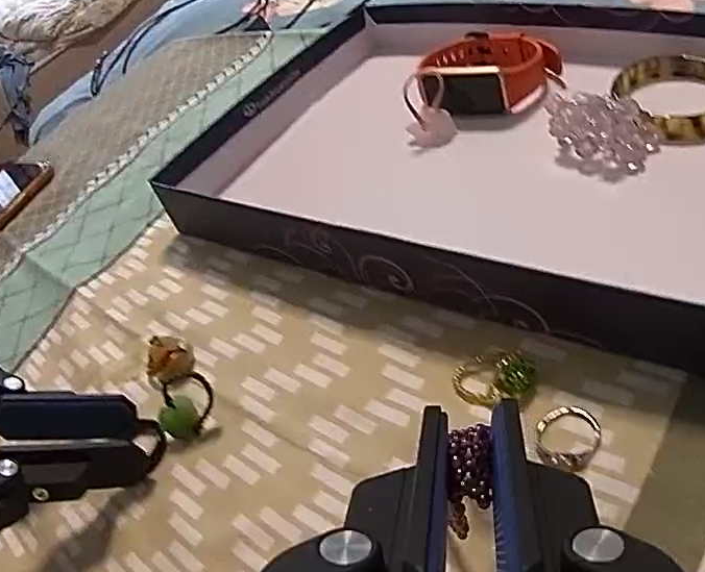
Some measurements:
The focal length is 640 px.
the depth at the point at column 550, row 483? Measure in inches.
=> 3.7 in
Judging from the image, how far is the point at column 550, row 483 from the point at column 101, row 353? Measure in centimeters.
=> 22.9 cm
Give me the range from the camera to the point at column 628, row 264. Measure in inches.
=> 8.1 in
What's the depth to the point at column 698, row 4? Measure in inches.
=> 17.4 in
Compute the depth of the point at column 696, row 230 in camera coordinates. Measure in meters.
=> 0.205 m
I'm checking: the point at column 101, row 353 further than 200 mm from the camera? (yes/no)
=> Yes
